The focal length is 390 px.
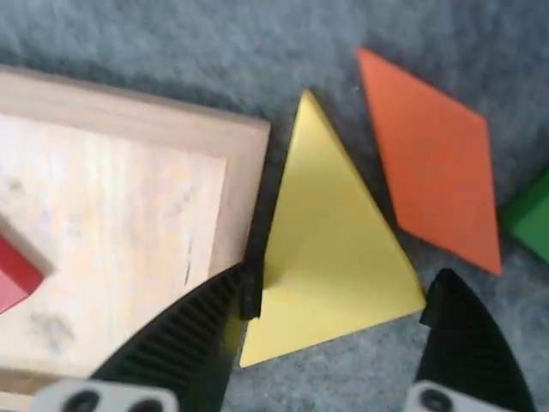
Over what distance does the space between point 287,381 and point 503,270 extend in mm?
82

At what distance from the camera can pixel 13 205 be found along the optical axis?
11.4 centimetres

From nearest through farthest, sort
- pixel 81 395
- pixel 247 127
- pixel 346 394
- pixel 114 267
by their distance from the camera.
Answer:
pixel 81 395, pixel 247 127, pixel 114 267, pixel 346 394

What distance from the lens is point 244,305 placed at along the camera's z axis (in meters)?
0.112

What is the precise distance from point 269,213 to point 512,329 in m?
0.089

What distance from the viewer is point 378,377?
0.138m

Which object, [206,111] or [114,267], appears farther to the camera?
[114,267]

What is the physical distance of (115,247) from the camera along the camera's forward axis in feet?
0.389

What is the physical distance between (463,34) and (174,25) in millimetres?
66

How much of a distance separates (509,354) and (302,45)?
8.3 centimetres

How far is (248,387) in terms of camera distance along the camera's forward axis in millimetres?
143

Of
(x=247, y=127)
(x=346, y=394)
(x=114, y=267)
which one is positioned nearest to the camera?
(x=247, y=127)

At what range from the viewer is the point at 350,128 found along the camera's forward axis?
0.326 feet

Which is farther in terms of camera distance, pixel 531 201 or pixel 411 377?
pixel 411 377

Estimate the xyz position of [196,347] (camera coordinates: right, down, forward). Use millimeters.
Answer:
(-20, 32, 89)

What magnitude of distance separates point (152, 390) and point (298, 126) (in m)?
0.066

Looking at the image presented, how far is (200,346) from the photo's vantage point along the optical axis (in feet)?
0.293

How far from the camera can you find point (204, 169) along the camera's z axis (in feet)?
0.343

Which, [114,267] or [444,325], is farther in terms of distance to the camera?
[114,267]

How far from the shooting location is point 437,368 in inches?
3.20

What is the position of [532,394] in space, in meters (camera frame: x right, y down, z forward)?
(0.091, 0.068, 0.140)

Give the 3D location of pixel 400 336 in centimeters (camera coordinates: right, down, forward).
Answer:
(3.9, 4.4, 13.0)

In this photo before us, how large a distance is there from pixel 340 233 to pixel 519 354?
80 mm
